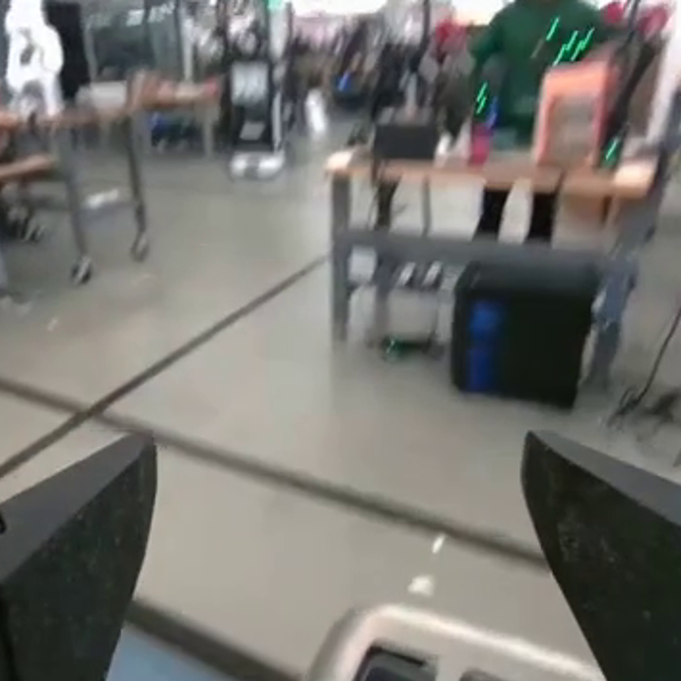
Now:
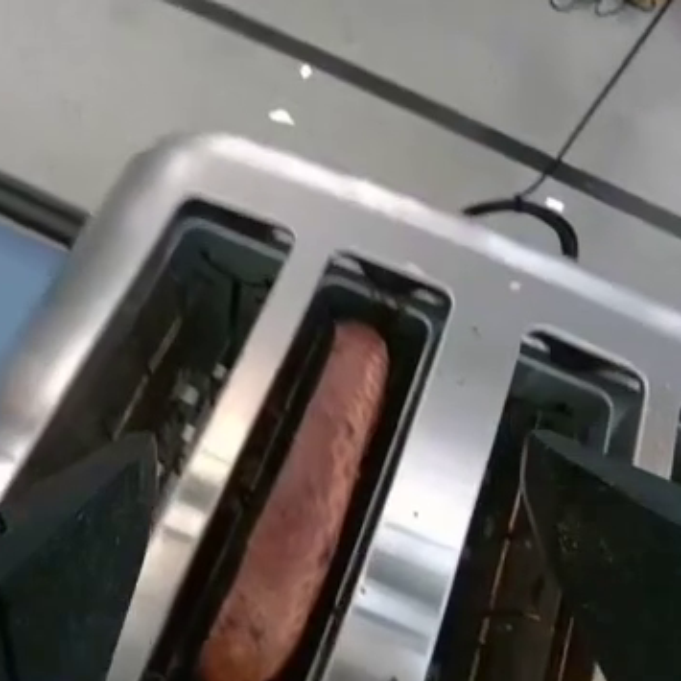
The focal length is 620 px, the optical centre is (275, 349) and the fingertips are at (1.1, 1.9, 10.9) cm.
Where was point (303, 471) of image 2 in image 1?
out of view
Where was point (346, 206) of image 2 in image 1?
[473, 643]
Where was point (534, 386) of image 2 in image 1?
out of view
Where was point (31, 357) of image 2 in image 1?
out of view
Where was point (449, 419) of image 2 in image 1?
out of view
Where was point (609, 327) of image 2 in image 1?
out of view
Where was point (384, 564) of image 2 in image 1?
out of view
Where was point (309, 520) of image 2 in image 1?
out of view
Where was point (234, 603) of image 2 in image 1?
out of view
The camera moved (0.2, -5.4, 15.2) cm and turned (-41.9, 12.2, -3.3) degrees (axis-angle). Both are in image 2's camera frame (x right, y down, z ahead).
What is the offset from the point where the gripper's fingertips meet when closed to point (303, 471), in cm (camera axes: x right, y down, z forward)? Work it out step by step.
Same point in image 1: out of view, so can't triangulate
Estimated depth ≈ 14.8 cm
Right of the camera = (x − centre x) × depth ÷ focal length = (303 − 275) × 14.8 ÷ 620 = 0.7 cm
Down from the camera = (y − centre y) × depth ÷ focal length = (471 − 349) × 14.8 ÷ 620 = 2.9 cm
Offset = (right, down, depth) − fingertips = (0.7, 2.9, 14.8) − (1.1, 1.9, 10.9) = (-0.4, 1.0, 3.9) cm
Is that point where the fingertips would close? no
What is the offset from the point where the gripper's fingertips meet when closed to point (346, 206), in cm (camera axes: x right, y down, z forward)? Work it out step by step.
Same point in image 1: (473, 643)
Lens distortion: small, but the parallax is too slight for a reliable depth
Estimated depth ≈ 18.1 cm
Right of the camera = (x − centre x) × depth ÷ focal length = (346 − 275) × 18.1 ÷ 620 = 2.1 cm
Down from the camera = (y − centre y) × depth ÷ focal length = (206 − 349) × 18.1 ÷ 620 = -4.2 cm
Offset = (right, down, depth) − fingertips = (2.1, -4.2, 18.1) − (1.1, 1.9, 10.9) = (1.0, -6.1, 7.2) cm
Is that point where the fingertips would close? no
